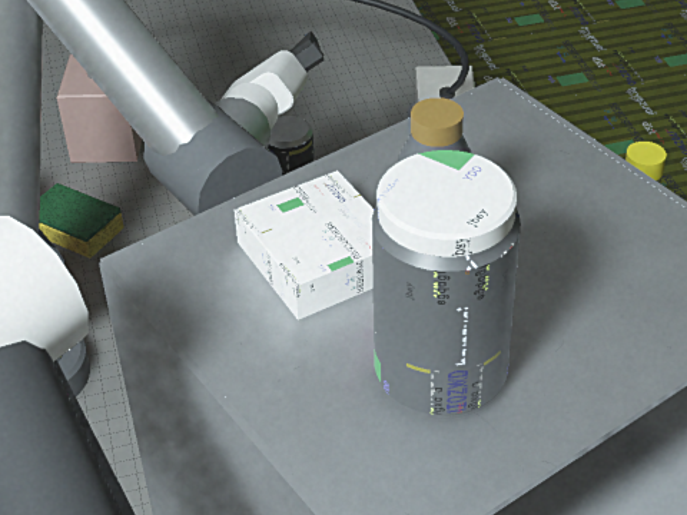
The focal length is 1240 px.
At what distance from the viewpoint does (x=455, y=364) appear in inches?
25.61

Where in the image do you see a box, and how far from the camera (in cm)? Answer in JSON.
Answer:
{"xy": [311, 242], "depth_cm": 75.0}

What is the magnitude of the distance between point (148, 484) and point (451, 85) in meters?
0.693

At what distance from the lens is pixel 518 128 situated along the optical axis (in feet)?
2.881

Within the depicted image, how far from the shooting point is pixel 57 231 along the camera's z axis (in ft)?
4.357

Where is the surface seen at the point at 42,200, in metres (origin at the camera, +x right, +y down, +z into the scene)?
(-0.327, -0.062, 1.355)

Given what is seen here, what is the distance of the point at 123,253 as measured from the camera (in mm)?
791

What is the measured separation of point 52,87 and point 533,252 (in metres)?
0.949

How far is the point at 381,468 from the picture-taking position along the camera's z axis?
2.163 feet

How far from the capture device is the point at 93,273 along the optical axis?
1.310m

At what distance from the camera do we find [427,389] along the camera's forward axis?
0.666 meters

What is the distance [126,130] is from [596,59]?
1573 mm

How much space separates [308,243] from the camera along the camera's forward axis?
0.749 meters

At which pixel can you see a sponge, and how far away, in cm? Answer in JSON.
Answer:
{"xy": [78, 219], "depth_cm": 133.0}

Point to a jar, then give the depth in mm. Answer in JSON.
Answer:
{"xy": [444, 281], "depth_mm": 610}

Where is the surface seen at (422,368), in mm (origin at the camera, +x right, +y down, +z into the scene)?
(42, 58, 656)
